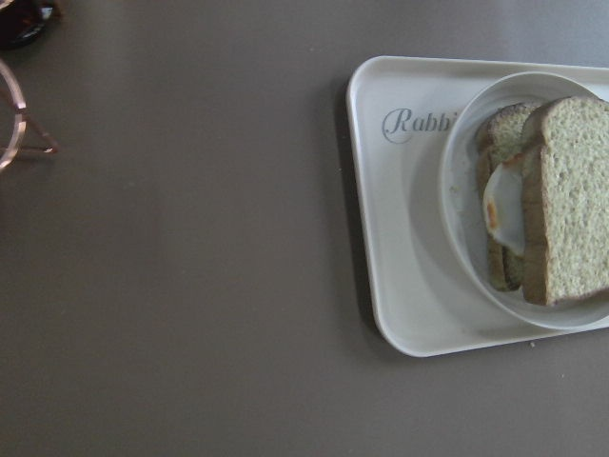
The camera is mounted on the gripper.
**Question:** Checking: how far is the white egg @ 501,205 from my camera right now (cm)?
**Answer:** 32.0 centimetres.

**Question:** Give an estimate of the overall length of the white egg @ 501,205. (in cm)
**Answer:** 6.1 centimetres.

